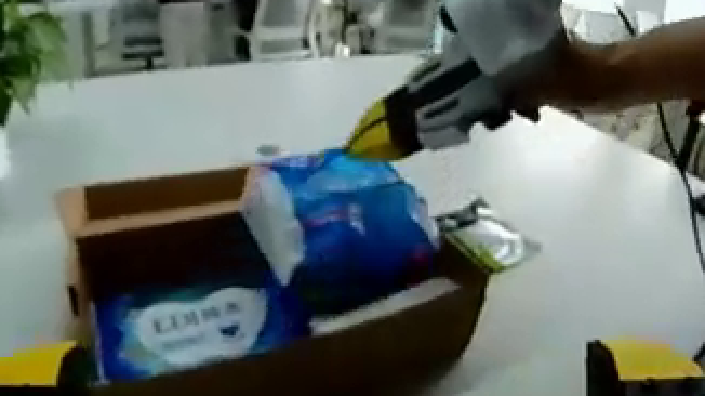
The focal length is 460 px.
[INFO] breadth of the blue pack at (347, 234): 118 mm
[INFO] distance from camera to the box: 356 mm
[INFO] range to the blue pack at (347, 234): 305 mm
